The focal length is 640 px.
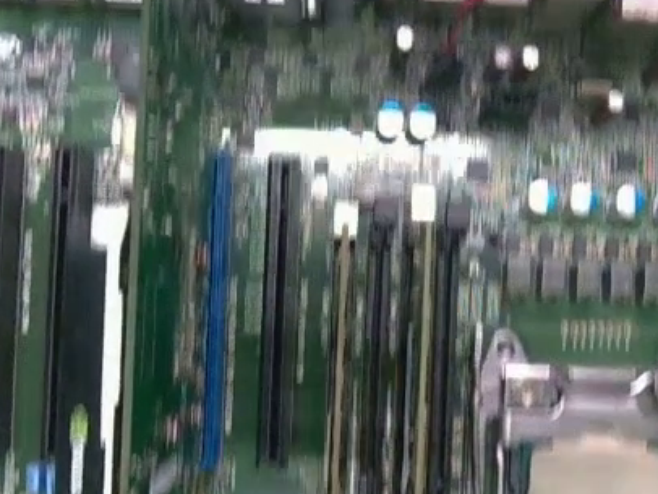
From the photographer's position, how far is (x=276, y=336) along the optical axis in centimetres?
18.9

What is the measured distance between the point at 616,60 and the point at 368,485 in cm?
14.9

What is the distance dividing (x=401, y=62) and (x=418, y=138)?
0.95 inches

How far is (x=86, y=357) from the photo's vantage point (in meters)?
0.122

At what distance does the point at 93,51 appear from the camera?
20.1cm

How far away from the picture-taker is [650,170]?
192 mm

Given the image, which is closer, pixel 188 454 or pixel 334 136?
pixel 188 454

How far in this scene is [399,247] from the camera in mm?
187

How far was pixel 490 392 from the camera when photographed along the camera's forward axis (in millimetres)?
185

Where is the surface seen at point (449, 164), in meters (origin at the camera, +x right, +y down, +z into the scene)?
(0.037, -0.025, 0.194)

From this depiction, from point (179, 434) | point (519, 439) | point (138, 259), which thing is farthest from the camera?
point (519, 439)

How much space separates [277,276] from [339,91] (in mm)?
59

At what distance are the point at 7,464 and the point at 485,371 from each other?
14.3 cm

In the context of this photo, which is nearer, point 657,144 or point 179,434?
point 179,434

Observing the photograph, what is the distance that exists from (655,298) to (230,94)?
143mm

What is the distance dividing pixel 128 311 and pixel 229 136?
0.086 metres

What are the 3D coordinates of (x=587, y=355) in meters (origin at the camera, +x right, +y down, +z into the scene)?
(0.078, 0.033, 0.187)

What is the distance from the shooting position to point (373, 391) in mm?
186

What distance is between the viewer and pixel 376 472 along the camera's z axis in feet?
0.603

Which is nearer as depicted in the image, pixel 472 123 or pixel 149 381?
pixel 149 381

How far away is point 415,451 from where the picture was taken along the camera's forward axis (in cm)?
18.4

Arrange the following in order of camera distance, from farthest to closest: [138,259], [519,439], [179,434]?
[519,439] > [179,434] > [138,259]

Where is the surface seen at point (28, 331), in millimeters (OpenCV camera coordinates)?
(-88, 25, 193)
